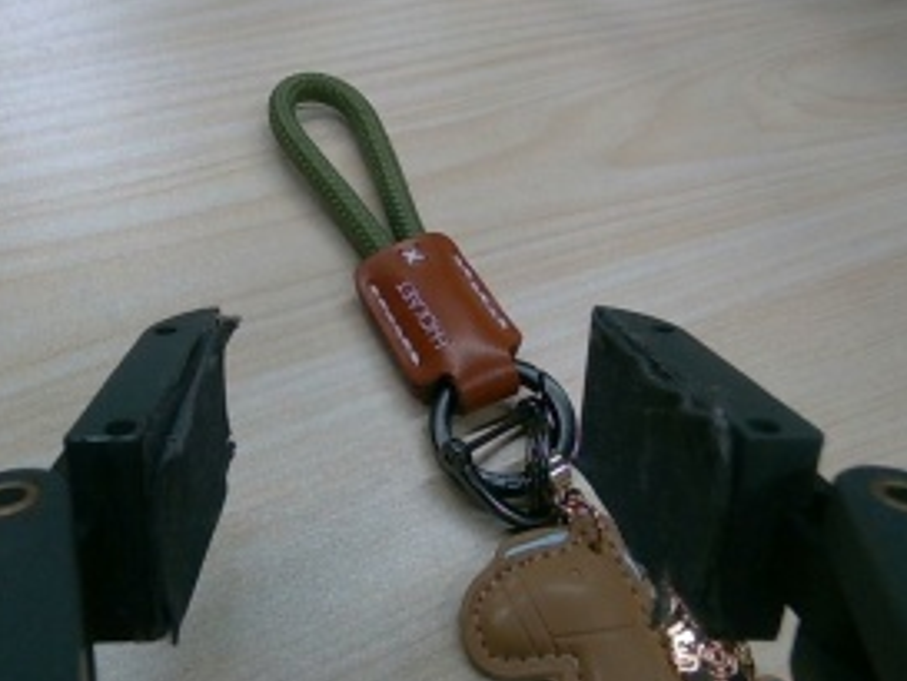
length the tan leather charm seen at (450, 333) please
about 39 mm
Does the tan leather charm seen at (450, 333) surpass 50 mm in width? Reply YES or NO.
NO
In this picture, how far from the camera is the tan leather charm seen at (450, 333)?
about 143 mm
